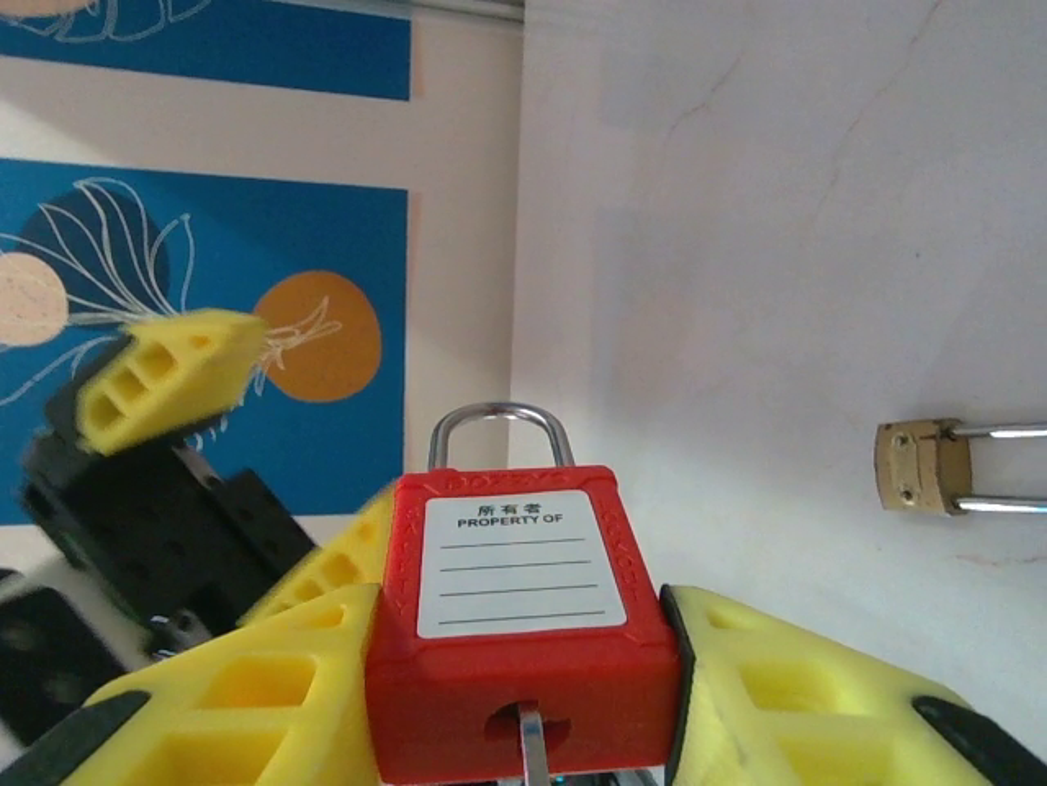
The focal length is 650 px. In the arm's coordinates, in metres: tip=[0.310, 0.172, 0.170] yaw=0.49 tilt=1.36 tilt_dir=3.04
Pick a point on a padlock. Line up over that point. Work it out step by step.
Padlock: pixel (517, 609)
Where the gripper would land: right of the image
Offset right in the image ≈ 0.012 m (measured in the arm's xy plane; from this camera angle, the point appears left of the landing spot)
Offset up in the image ≈ 0.004 m
Image right, in the arm's axes = (cos(yaw), sin(yaw)) = (cos(0.49), sin(0.49)) = (0.882, 0.471)
Image up, in the arm's axes = (-sin(yaw), cos(yaw)) = (-0.471, 0.882)
Move = offset right × image right + offset up × image up = 0.012 × (0.882, 0.471) + 0.004 × (-0.471, 0.882) = (0.009, 0.009) m
Target = tip + move = (0.310, 0.172) + (0.009, 0.009) = (0.319, 0.181) m
Distance to move = √(0.009² + 0.009²) = 0.013 m
Lined up before the move (within 0.02 m)? 0.013 < 0.02, so yes
